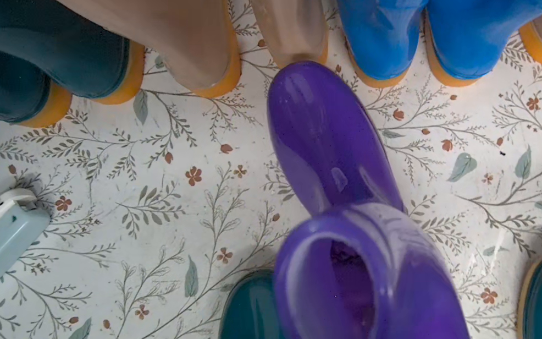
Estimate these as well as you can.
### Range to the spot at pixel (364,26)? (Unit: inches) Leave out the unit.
10.9

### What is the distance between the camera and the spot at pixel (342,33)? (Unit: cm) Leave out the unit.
37.4

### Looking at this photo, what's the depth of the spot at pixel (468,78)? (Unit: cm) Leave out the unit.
30.9

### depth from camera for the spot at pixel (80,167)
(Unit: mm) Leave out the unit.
417

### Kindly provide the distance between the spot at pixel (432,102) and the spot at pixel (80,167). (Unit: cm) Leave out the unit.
35.1

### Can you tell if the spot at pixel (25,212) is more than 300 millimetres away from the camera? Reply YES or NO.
YES.

